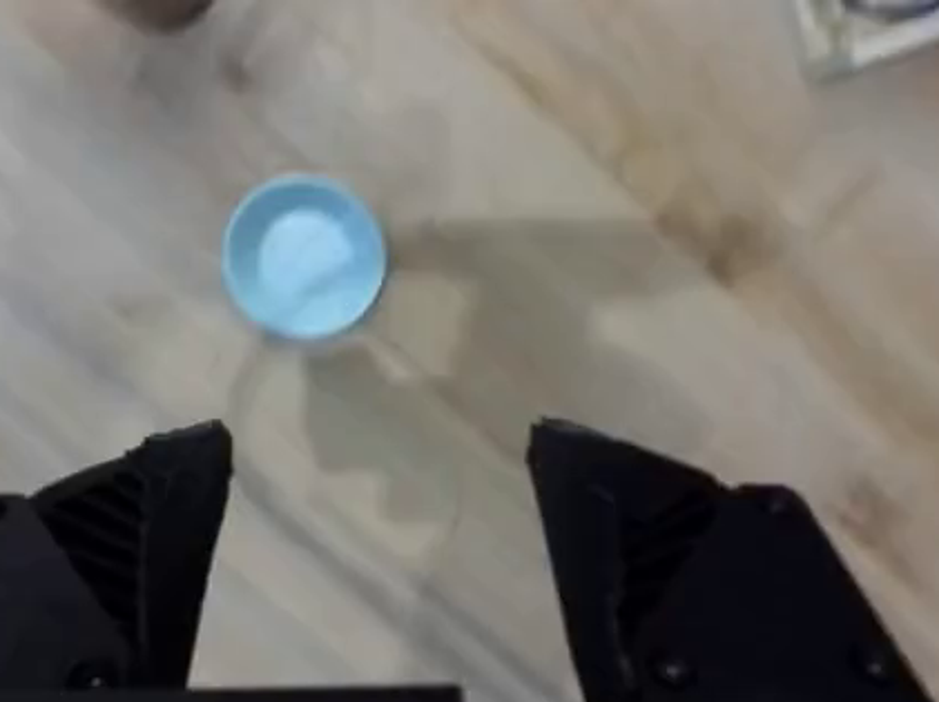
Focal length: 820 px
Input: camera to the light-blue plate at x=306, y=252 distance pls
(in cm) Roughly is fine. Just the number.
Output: 40
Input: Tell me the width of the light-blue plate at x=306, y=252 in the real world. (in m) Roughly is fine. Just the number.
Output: 0.08
